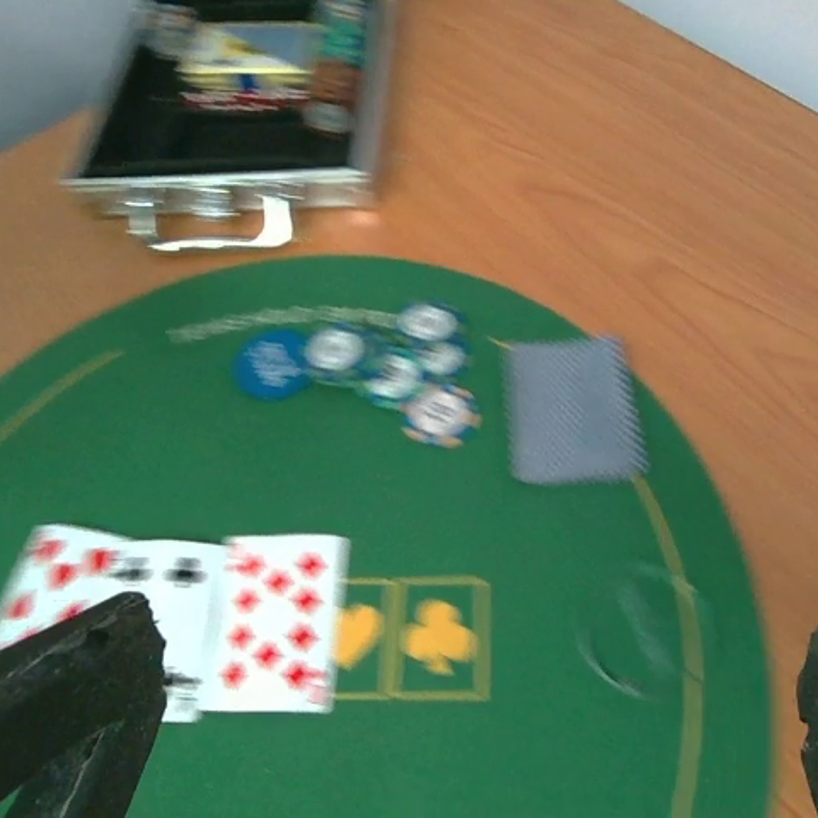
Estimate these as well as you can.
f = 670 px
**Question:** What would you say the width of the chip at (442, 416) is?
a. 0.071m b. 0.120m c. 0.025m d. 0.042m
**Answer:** d.

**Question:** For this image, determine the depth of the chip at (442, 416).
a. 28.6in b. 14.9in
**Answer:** b.

